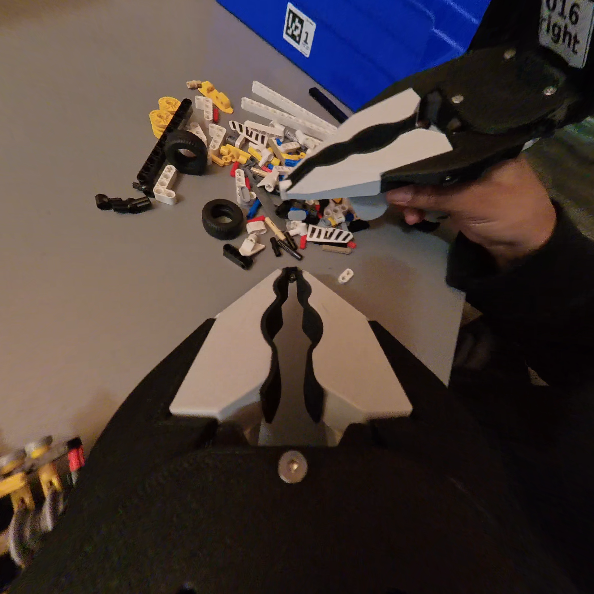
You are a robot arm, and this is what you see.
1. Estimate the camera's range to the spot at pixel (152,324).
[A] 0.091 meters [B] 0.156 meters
B
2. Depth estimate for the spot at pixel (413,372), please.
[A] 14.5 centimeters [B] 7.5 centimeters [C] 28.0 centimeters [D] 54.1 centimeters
B
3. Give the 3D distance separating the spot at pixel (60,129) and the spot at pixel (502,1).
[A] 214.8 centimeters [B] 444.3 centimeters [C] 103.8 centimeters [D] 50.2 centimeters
A
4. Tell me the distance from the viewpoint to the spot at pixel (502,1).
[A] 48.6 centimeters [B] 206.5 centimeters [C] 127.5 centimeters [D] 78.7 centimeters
C
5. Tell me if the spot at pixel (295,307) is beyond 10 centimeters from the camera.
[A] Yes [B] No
A
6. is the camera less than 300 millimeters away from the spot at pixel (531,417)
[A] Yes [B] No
A
